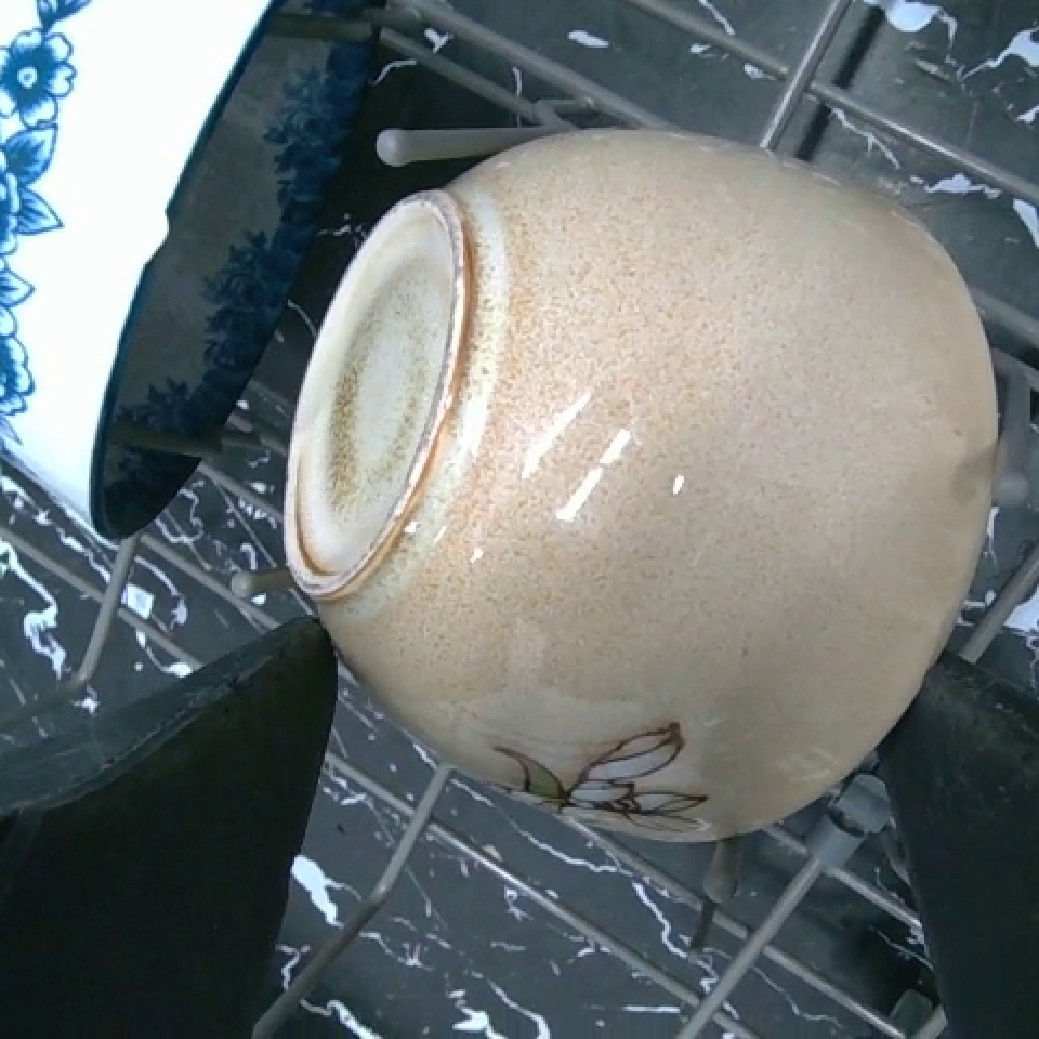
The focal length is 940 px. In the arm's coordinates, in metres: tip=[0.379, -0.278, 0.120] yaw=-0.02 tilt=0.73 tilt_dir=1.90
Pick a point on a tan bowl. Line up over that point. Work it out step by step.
Tan bowl: at (639, 477)
Going straight down, the gripper lands at: (598, 639)
Gap right in the picture ≈ 0.018 m
Gap up in the picture ≈ 0.031 m
Picture right, in the arm's axes = (cos(yaw), sin(yaw)) = (cos(-0.02), sin(-0.02)) = (1.000, -0.020)
Picture up, in the arm's axes = (-sin(yaw), cos(yaw)) = (0.020, 1.000)
Move = gap right · picture right + gap up · picture up = 0.018 · (1.000, -0.020) + 0.031 · (0.020, 1.000) = (0.019, 0.031) m
Goal = tip + move = (0.379, -0.278) + (0.019, 0.031) = (0.398, -0.247) m
Length of the move = √(0.019² + 0.031²) = 0.036 m
Lined up already (within 0.02 m)? 0.036 ≥ 0.02, so no
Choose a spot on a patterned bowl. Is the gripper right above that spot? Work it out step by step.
Patterned bowl: at (91, 139)
Going straight down, the gripper lands at: (598, 639)
Gap right in the picture ≈ -0.056 m
Gap up in the picture ≈ 0.072 m
Picture right, in the arm's axes = (cos(yaw), sin(yaw)) = (cos(-0.02), sin(-0.02)) = (1.000, -0.020)
Picture up, in the arm's axes = (-sin(yaw), cos(yaw)) = (0.020, 1.000)
Move = gap right · picture right + gap up · picture up = -0.056 · (1.000, -0.020) + 0.072 · (0.020, 1.000) = (-0.055, 0.073) m
Goal = tip + move = (0.379, -0.278) + (-0.055, 0.073) = (0.324, -0.205) m
Length of the move = √((-0.055)² + 0.073²) = 0.091 m
Lined up (within 0.02 m)? 0.091 ≥ 0.02, so no
